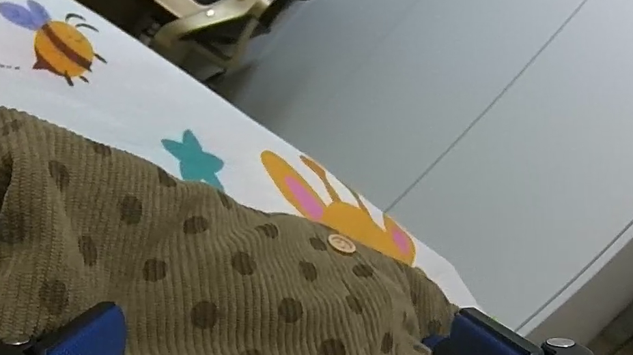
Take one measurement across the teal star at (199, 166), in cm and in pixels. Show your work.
Real span ~ 4.1 cm
Opposite edges: (171, 139), (223, 189)
Span in the image = sqrt((223 - 171)**2 + (189 - 139)**2) = 72 px
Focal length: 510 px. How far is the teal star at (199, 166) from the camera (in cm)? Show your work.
Depth = focal length * real span / span in the image = 510 * 4.1 / 72 = 29.0 cm
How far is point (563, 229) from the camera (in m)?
0.783
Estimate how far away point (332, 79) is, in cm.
131.6
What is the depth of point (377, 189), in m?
1.101
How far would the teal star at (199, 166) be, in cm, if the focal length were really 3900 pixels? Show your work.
Depth = focal length * real span / span in the image = 3900 * 4.1 / 72 = 222.1 cm
